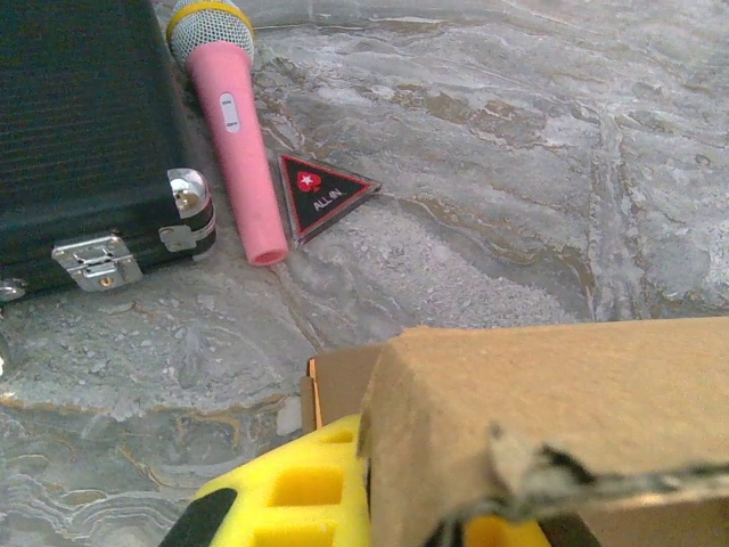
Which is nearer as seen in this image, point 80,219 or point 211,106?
point 80,219

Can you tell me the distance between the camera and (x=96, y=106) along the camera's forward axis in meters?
0.193

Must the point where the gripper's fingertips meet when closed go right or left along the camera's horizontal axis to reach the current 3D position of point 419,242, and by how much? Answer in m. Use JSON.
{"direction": "right", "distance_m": 0.029}

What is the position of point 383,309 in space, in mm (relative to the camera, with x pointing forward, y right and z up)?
(250, 7, -20)

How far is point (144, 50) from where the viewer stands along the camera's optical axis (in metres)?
0.214

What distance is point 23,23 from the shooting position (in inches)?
8.11

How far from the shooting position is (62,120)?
0.187m

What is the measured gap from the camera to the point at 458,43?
36.8 centimetres

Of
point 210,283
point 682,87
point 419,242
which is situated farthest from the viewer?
point 682,87

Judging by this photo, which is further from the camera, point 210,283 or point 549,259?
point 549,259

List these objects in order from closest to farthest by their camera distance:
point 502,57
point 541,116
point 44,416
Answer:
point 44,416, point 541,116, point 502,57

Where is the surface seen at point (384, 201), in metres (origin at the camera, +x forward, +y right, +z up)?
(0.283, 0.009, 0.046)

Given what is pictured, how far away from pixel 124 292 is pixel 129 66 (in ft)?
0.358

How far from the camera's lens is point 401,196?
287 mm

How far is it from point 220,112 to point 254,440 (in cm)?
17.6

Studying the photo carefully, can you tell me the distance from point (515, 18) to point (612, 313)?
0.928 feet

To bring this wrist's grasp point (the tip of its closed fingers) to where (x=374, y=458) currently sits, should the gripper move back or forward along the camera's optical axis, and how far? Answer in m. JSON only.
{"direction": "back", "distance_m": 0.023}

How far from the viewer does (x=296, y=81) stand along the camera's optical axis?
0.314 m

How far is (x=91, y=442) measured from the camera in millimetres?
196

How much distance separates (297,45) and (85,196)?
0.710 ft

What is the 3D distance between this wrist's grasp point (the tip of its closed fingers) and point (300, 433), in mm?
132

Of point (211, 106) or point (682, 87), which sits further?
point (682, 87)

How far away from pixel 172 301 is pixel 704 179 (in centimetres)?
39.7

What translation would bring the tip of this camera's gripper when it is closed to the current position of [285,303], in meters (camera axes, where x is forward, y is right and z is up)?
(0.148, -0.047, 0.019)

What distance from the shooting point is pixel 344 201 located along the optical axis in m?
0.268

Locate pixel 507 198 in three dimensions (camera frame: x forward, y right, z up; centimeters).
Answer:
(30.3, 9.3, 5.1)

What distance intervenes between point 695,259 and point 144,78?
0.360 metres
